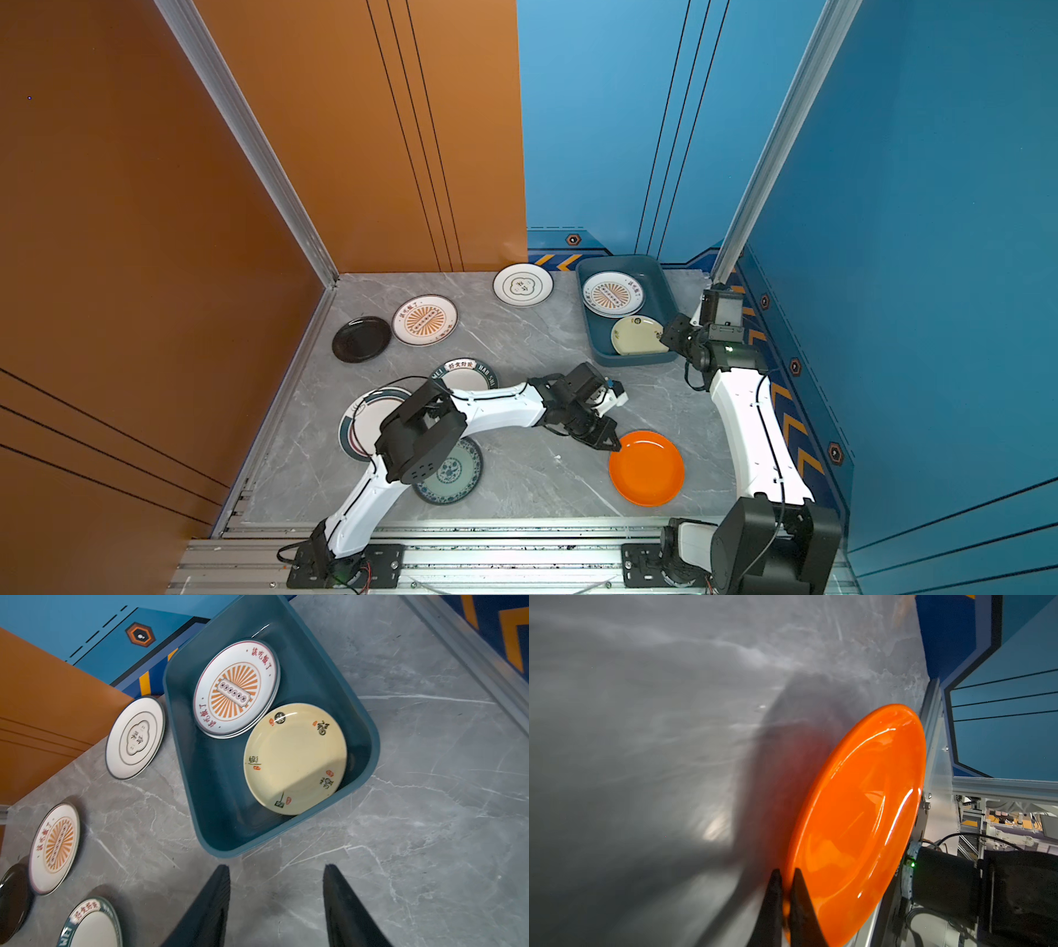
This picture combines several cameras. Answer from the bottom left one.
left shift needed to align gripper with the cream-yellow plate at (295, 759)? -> no
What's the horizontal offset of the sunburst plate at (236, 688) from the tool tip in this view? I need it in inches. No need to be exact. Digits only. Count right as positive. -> -3
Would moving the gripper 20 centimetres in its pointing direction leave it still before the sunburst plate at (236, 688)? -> yes
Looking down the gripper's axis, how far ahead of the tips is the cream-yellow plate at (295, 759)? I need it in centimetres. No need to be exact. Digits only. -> 23
